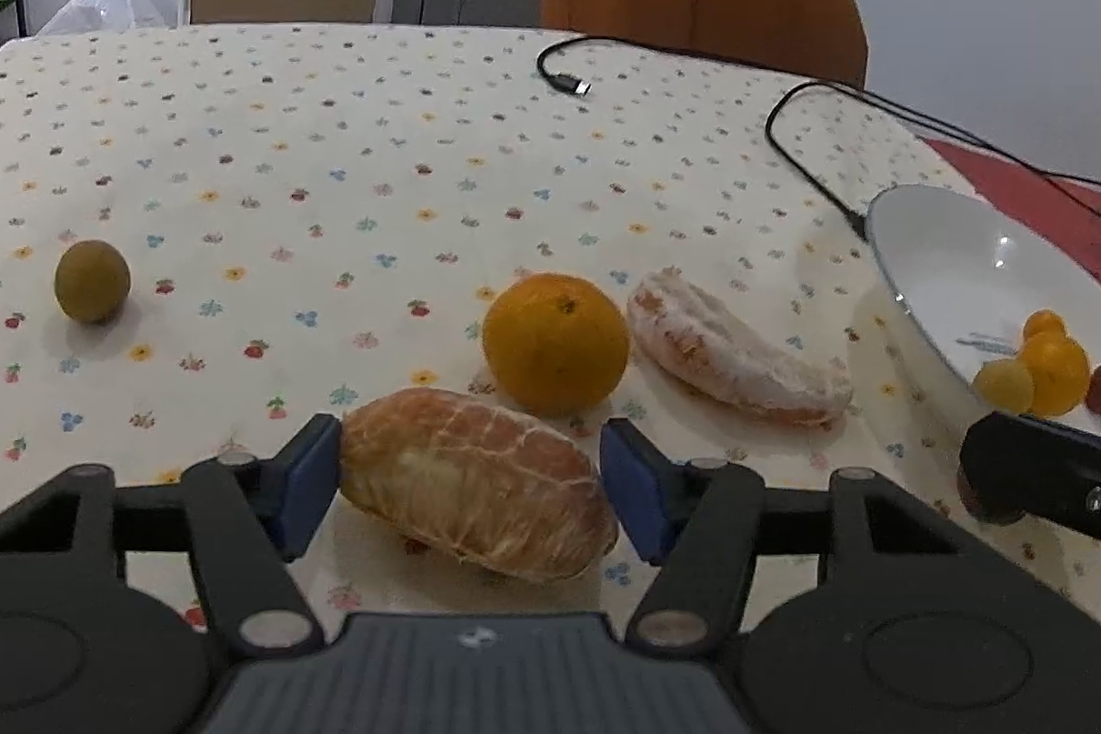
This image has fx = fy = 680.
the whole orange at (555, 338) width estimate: 4.0 cm
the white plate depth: 28.2 cm
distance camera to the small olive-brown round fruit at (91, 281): 18.9 cm
